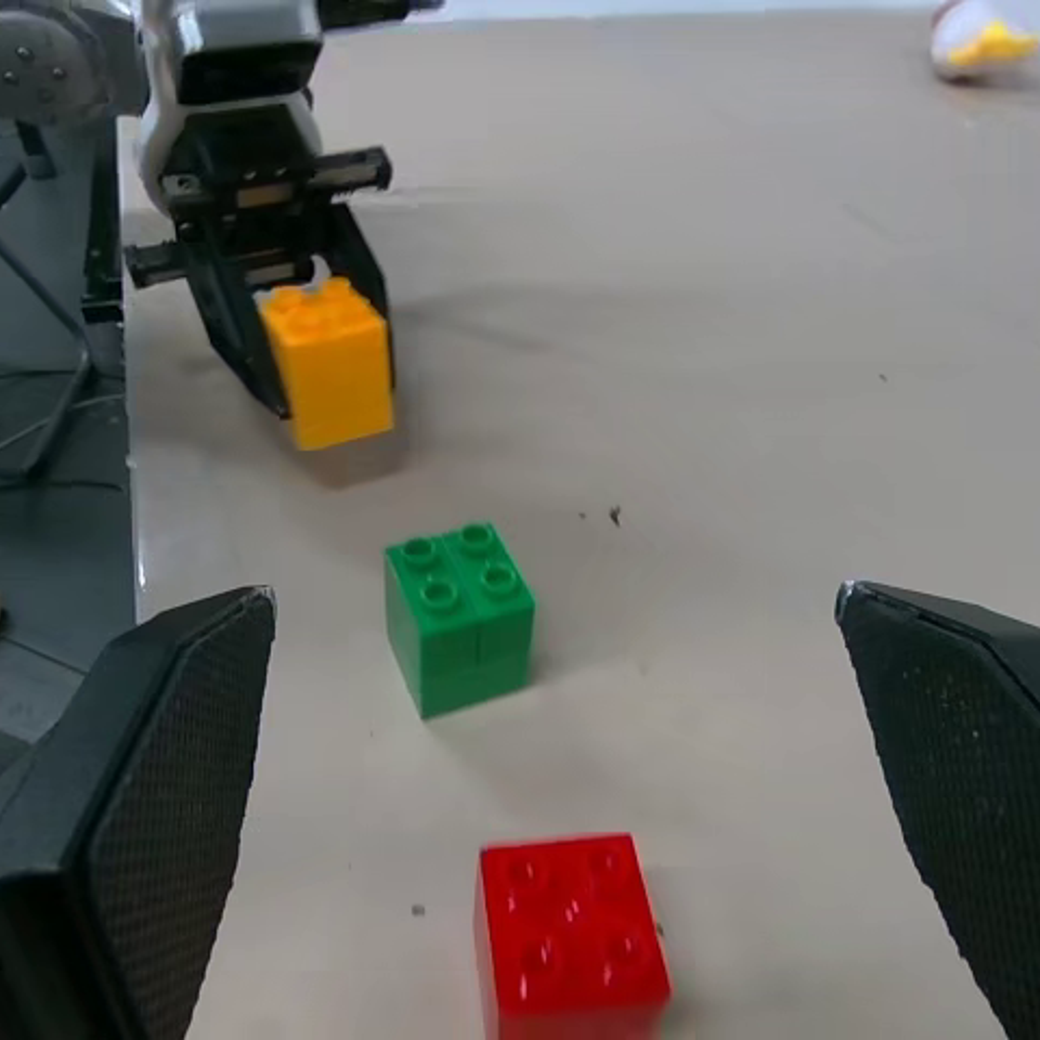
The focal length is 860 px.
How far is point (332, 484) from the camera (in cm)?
28.8
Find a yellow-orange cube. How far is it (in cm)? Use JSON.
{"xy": [330, 360], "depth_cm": 25.2}
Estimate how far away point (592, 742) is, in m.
0.218
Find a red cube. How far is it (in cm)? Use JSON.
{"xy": [570, 932], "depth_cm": 15.3}
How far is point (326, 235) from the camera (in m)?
0.300
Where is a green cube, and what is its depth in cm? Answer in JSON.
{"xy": [462, 612], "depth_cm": 20.6}
